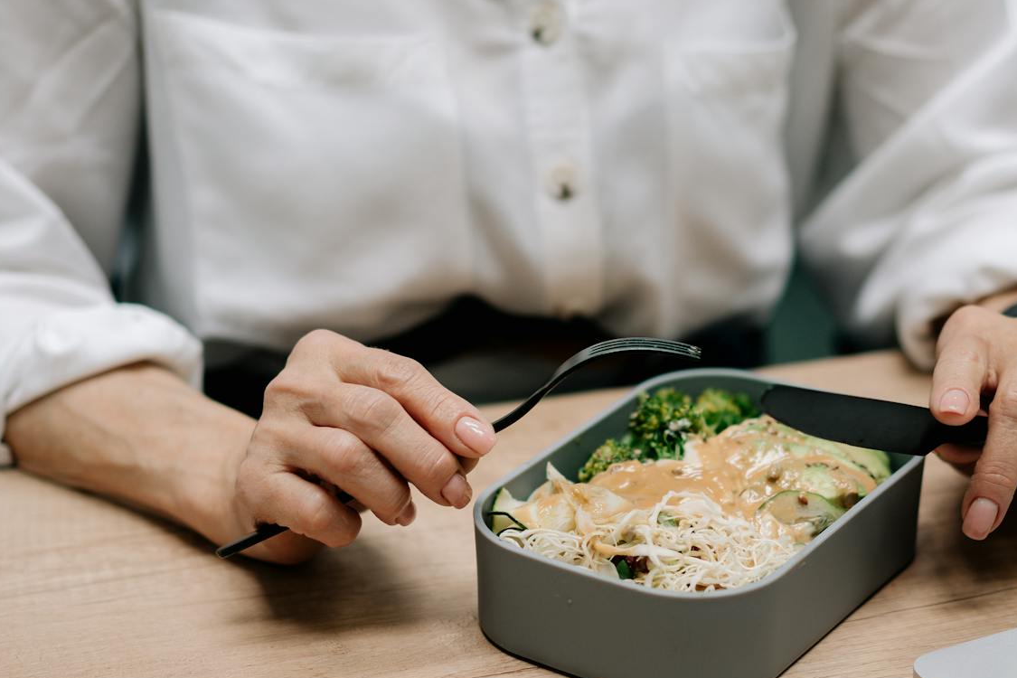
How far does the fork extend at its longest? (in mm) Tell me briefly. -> That's around 180mm.
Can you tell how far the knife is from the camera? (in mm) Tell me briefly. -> Its depth is about 652mm.
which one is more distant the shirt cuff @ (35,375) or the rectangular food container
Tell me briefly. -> The shirt cuff lies farther out.
